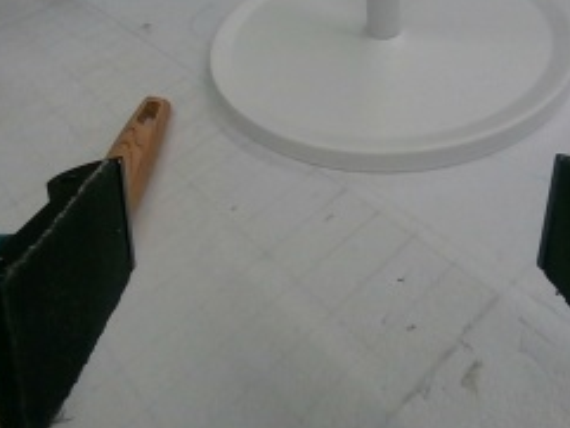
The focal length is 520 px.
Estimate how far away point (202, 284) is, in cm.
20.4
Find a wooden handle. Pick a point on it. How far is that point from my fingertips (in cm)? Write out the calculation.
Where the fingertips would meet: at (321, 192), depth: about 11.2 cm
Wooden handle: at (140, 138), depth: about 25.7 cm
Ahead = object depth - fingertip depth = 25.7 - 11.2 = 14.5 cm
Right of the fingertips: about -7.9 cm
Down from the fingertips: about -1.9 cm
Distance = sqrt(ahead^2 + right^2 + down^2) = sqrt(14.5^2 + (-7.9)^2 + (-1.9)^2) = 16.6 cm
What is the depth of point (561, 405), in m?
0.15
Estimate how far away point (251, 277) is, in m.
0.20
